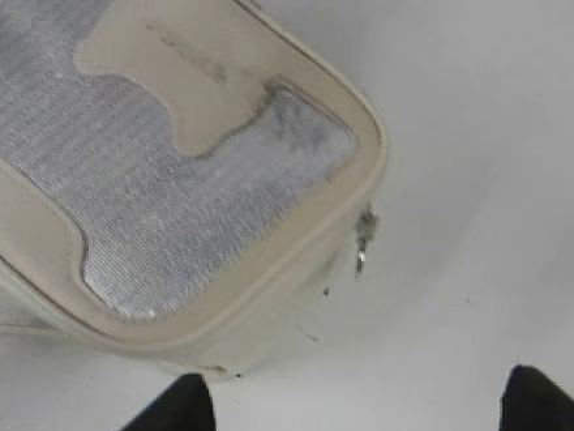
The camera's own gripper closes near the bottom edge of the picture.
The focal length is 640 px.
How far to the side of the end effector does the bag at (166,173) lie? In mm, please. Left: 68 mm.
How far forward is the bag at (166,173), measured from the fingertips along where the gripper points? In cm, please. 13 cm.
